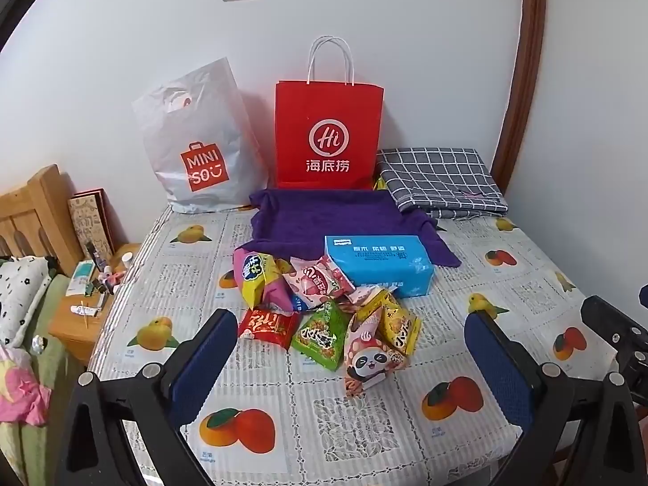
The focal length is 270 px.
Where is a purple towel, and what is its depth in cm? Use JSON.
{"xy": [293, 222], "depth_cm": 55.2}
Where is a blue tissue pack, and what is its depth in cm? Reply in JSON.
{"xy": [387, 261], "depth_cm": 38.9}
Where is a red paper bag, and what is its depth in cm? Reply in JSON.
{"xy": [328, 124], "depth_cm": 54.2}
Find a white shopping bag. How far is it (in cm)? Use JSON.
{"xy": [199, 140], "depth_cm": 45.8}
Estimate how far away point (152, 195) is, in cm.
63.2
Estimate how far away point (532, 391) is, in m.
0.06
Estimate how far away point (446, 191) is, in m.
0.64
